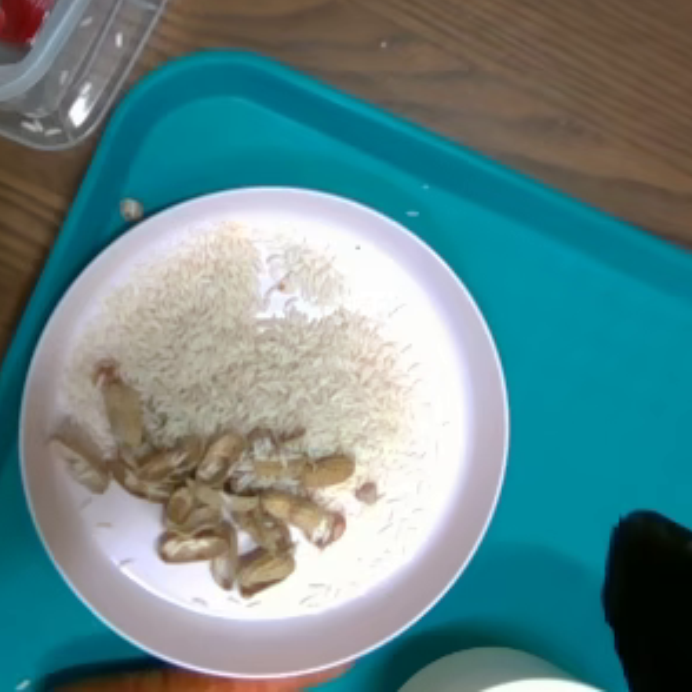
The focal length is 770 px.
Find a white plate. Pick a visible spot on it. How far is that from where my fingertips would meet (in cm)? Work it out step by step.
Where the fingertips would meet: at (237, 541), depth ≈ 9.5 cm
White plate: at (213, 636), depth ≈ 29.5 cm
Ahead = object depth - fingertip depth = 29.5 - 9.5 = 20.0 cm
Right of the fingertips ≈ -1.1 cm
Down from the fingertips ≈ 10.8 cm
Straight-line distance = √(ahead² + right² + down²) = √(20.0² + (-1.1)² + 10.8²) = 22.8 cm
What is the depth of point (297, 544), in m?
0.306
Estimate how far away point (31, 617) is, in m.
0.298
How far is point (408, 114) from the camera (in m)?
0.316
